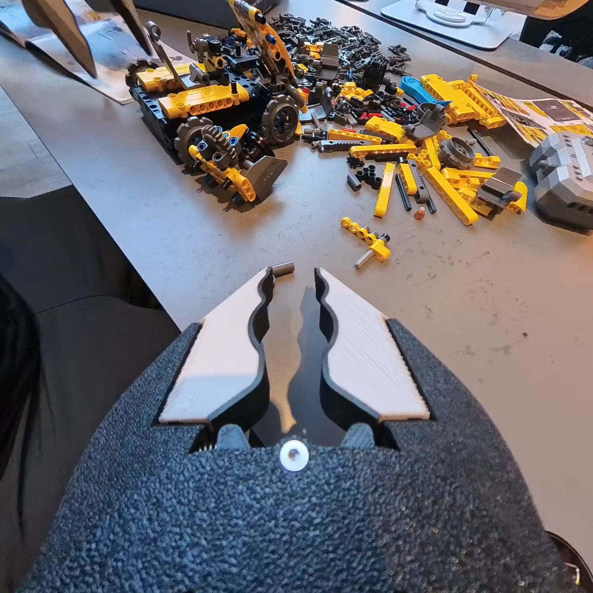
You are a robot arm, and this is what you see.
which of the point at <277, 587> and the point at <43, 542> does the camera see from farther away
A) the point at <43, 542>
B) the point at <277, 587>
A
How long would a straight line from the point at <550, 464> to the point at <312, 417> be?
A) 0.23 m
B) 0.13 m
B
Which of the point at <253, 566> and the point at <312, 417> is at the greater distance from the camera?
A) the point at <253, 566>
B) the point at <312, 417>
B
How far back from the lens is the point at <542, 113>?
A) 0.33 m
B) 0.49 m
A
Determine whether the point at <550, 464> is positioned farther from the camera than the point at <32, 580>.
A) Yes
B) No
A
